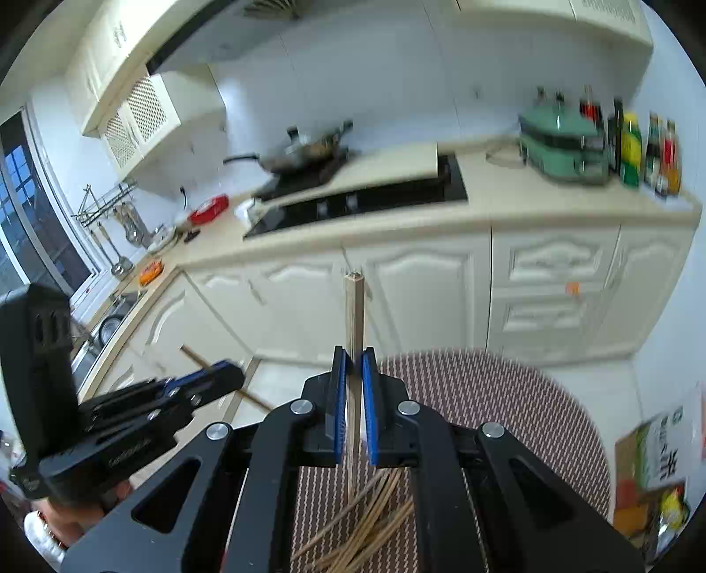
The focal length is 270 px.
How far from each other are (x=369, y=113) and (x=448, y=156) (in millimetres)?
356

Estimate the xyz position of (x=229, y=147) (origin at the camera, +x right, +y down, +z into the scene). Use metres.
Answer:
(-0.628, -0.716, 1.158)

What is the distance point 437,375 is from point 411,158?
63.8 centimetres

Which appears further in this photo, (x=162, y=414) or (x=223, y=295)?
(x=223, y=295)

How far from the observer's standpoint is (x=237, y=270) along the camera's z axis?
3.042ft

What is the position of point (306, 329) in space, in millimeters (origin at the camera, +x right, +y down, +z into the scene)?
(-183, 168, 1079)

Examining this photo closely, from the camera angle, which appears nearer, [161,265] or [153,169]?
[161,265]

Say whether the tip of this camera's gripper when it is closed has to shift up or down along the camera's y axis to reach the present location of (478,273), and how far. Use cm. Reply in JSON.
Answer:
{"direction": "up", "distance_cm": 7.4}

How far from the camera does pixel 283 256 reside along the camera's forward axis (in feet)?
2.686

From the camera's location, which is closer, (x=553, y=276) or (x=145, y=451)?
(x=145, y=451)

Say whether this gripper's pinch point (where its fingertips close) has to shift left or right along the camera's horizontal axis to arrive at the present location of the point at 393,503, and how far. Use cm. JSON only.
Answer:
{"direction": "right", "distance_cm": 5.6}

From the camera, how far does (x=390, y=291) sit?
0.810 metres

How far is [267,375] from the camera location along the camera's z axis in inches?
54.75

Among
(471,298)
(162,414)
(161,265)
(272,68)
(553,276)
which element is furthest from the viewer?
(161,265)

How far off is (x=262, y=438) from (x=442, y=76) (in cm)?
112.8

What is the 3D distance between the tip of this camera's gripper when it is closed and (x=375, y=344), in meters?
0.931

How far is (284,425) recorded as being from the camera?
6.9cm

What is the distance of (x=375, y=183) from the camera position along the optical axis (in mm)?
709

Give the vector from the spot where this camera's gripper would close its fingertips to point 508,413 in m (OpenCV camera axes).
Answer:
(0.229, 0.149, 0.192)

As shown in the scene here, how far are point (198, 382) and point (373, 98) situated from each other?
110.4 cm

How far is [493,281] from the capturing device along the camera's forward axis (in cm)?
68.1

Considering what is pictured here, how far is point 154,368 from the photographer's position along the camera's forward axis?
0.849 metres

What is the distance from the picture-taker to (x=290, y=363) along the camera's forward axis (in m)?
1.410

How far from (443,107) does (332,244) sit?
70.7cm

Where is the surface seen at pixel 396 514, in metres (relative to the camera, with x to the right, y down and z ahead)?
(0.059, 0.304, 0.266)

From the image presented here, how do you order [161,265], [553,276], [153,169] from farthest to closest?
[153,169]
[161,265]
[553,276]

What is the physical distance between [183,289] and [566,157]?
1452mm
